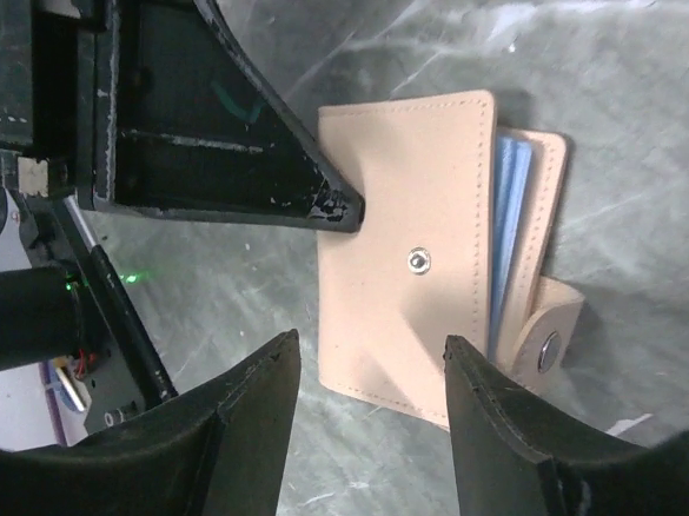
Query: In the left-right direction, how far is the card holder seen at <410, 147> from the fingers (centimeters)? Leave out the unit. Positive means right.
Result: +1.2
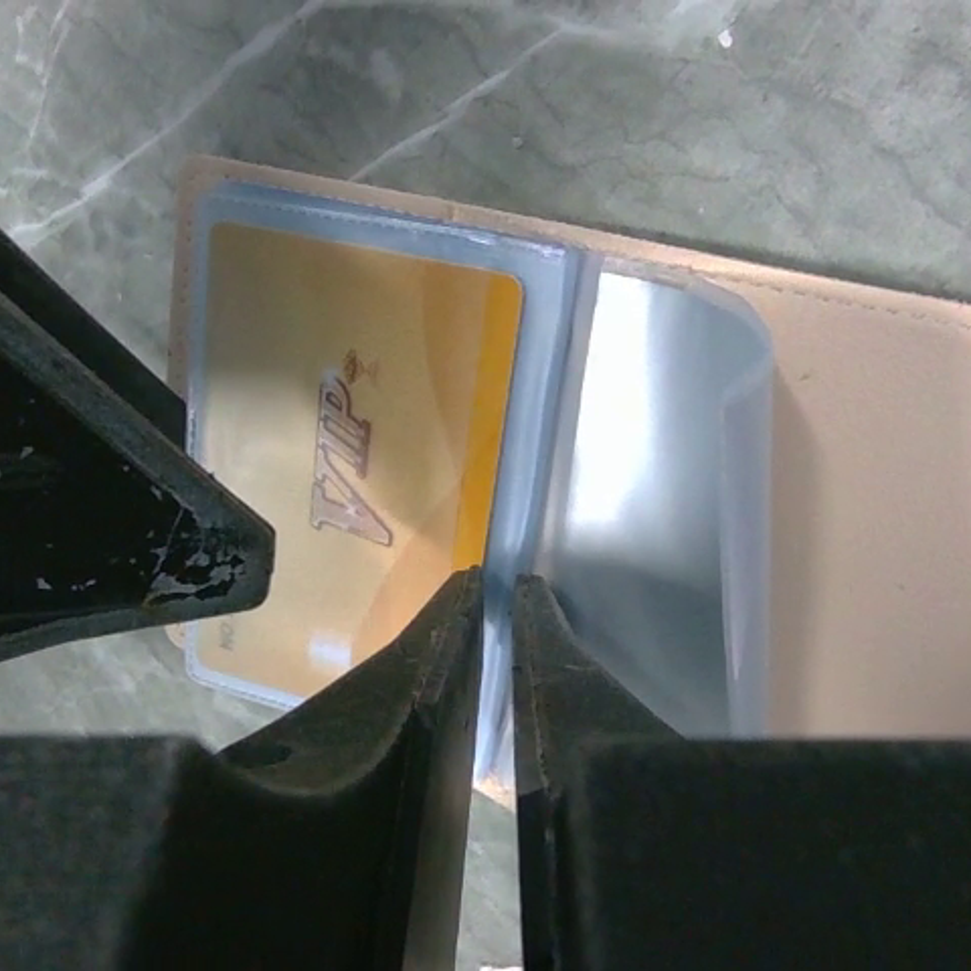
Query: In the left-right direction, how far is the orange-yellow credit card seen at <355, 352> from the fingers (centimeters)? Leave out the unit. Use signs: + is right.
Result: -2.4
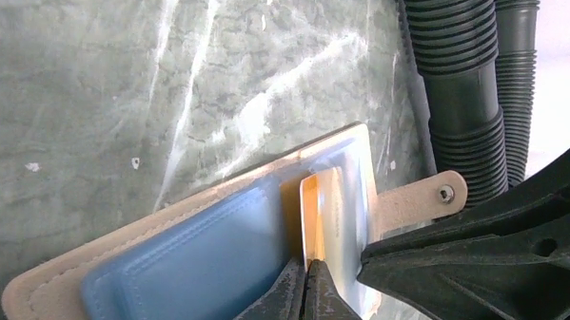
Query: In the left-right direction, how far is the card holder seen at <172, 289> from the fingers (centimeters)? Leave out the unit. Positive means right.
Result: -3.3
